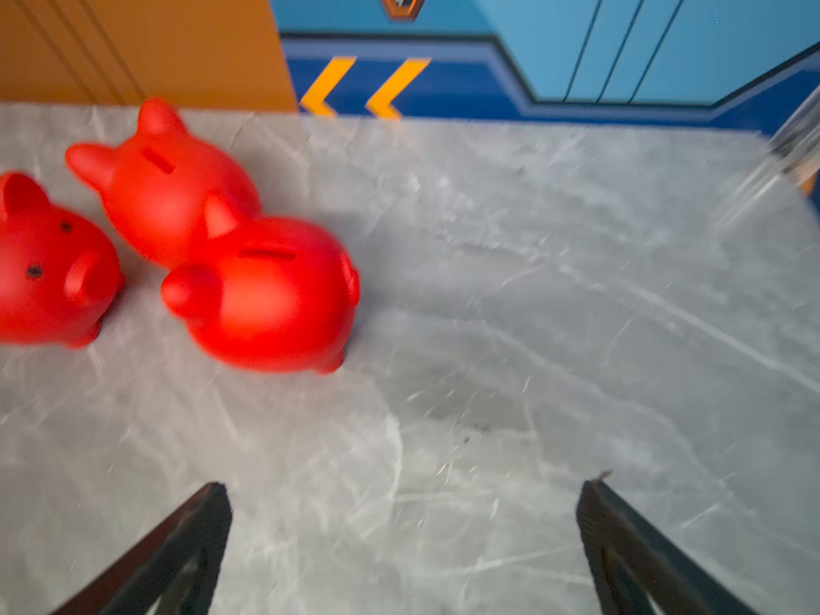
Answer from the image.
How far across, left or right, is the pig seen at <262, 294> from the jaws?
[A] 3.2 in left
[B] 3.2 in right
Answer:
A
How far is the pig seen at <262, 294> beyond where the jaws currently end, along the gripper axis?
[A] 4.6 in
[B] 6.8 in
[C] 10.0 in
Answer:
A
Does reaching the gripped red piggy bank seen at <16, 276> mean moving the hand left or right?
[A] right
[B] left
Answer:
B
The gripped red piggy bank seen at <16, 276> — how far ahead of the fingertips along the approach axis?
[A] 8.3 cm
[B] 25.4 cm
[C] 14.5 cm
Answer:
C
